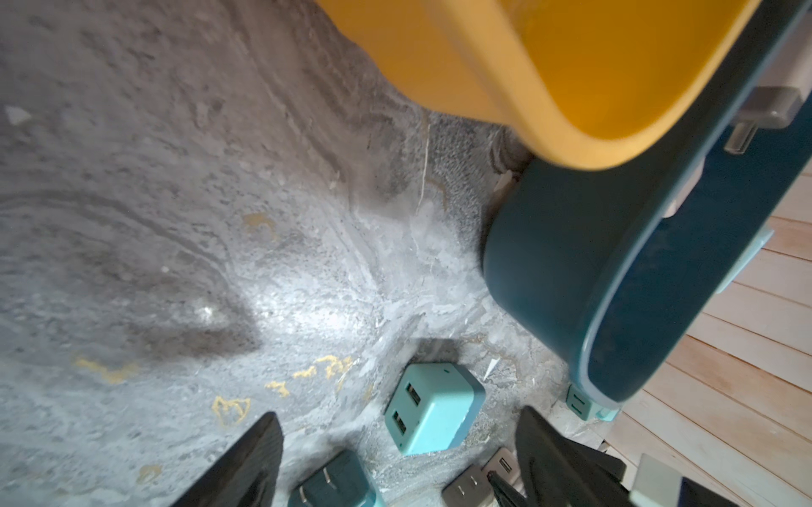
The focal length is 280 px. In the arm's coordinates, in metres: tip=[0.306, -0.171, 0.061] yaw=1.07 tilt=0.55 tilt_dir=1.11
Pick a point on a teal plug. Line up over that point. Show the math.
Teal plug: pixel (438, 398)
Spot straight below the gripper: (347, 338)
Error right in the image ≈ 0.037 m
Error up in the image ≈ -0.036 m
Image right, in the arm's axes = (cos(yaw), sin(yaw)) = (cos(1.07), sin(1.07)) = (0.480, 0.877)
Image up, in the arm's axes = (-sin(yaw), cos(yaw)) = (-0.877, 0.480)
Move = error right × image right + error up × image up = 0.037 × (0.480, 0.877) + (-0.036) × (-0.877, 0.480) = (0.049, 0.015) m
New position = tip + move = (0.306, -0.171) + (0.049, 0.015) = (0.355, -0.156) m
Distance to move = √(0.049² + 0.015²) = 0.051 m
Lined up before moving (within 0.02 m)? 0.051 ≥ 0.02, so no
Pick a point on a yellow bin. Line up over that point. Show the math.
Yellow bin: pixel (590, 72)
Spot straight below the gripper: (347, 338)
Error right in the image ≈ 0.068 m
Error up in the image ≈ 0.097 m
Image right, in the arm's axes = (cos(yaw), sin(yaw)) = (cos(1.07), sin(1.07)) = (0.480, 0.877)
Image up, in the arm's axes = (-sin(yaw), cos(yaw)) = (-0.877, 0.480)
Move = error right × image right + error up × image up = 0.068 × (0.480, 0.877) + 0.097 × (-0.877, 0.480) = (-0.052, 0.106) m
New position = tip + move = (0.306, -0.171) + (-0.052, 0.106) = (0.254, -0.065) m
Distance to move = √((-0.052)² + 0.106²) = 0.118 m
Lined up before moving (within 0.02 m)? 0.118 ≥ 0.02, so no
